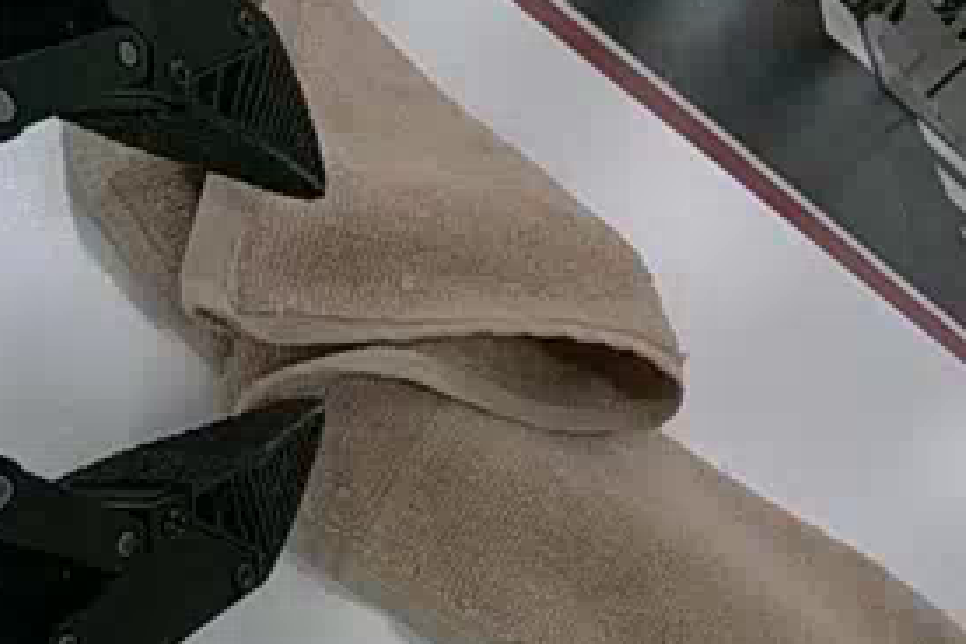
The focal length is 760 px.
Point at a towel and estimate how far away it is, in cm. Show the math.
Position in the image: (435, 299)
Edges: (296, 544), (625, 246)
Apparent size = √((625 − 296)² + (544 − 246)²) = 444 px
True size ≈ 14.6 cm
Depth = focal length × true size ÷ apparent size = 760 × 14.6 ÷ 444 = 25.0 cm
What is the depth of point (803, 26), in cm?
572.8
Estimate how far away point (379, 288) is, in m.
0.23
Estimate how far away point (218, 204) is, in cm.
21.3
